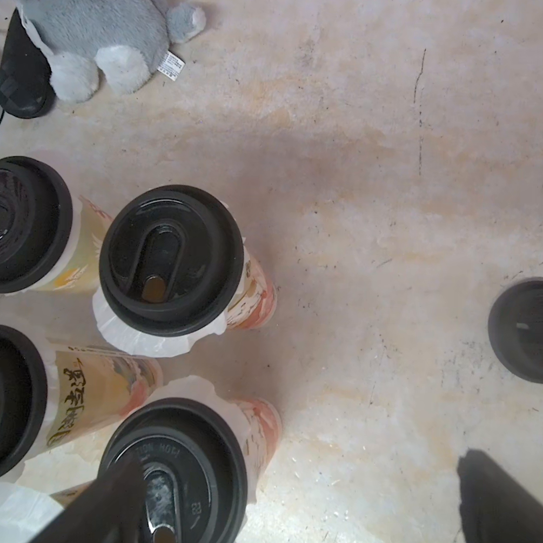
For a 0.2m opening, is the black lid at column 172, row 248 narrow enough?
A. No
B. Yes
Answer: B
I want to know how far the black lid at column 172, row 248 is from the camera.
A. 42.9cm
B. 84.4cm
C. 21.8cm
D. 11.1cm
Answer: C
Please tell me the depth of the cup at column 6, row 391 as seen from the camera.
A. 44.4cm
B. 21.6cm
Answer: B
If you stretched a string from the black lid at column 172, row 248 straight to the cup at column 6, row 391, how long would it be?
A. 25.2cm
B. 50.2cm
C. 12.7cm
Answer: C
